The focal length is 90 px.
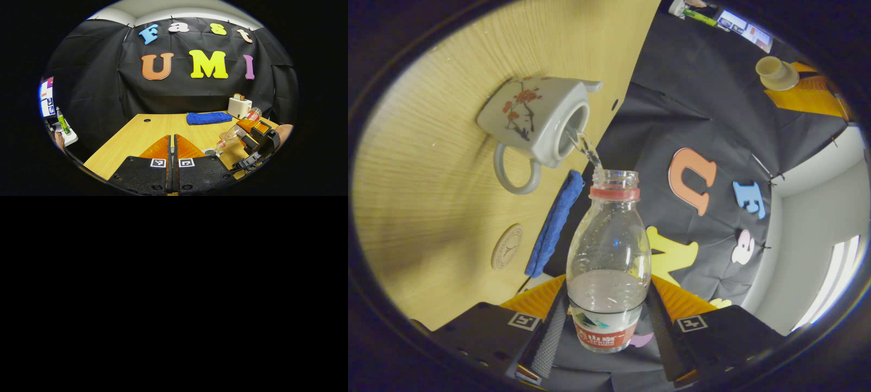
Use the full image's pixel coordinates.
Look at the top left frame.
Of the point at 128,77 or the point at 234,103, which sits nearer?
the point at 234,103

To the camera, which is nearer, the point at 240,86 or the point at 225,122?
the point at 225,122

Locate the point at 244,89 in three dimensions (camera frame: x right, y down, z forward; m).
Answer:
(0.689, -0.102, 0.623)

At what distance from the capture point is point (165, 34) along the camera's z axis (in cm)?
65.8

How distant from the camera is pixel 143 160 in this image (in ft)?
0.21

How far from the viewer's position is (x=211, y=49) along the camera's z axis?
2.006 ft

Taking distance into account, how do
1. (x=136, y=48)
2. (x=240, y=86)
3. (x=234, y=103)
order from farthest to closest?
(x=136, y=48), (x=240, y=86), (x=234, y=103)

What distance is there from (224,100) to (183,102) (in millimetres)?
371

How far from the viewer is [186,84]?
0.69 metres

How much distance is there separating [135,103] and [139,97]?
78mm

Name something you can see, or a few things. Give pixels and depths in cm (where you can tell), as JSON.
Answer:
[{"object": "green bottle", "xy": [62, 120]}, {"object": "tilted bottle", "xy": [236, 132]}, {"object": "blue towel", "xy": [209, 118], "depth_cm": 55.0}, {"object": "table", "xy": [135, 133], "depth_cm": 42.1}, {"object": "monitor", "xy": [46, 96]}, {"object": "white toaster", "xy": [239, 107], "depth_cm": 50.3}]

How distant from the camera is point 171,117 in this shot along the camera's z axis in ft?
2.16

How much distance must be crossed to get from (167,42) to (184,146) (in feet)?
2.98

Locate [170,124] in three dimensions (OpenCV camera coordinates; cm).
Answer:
(-1.3, 18.5, 54.8)

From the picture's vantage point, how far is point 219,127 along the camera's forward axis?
1.486ft

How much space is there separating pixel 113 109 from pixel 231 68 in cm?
116.0

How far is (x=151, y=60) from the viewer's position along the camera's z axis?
0.71 m

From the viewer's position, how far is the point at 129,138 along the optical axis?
0.36 metres
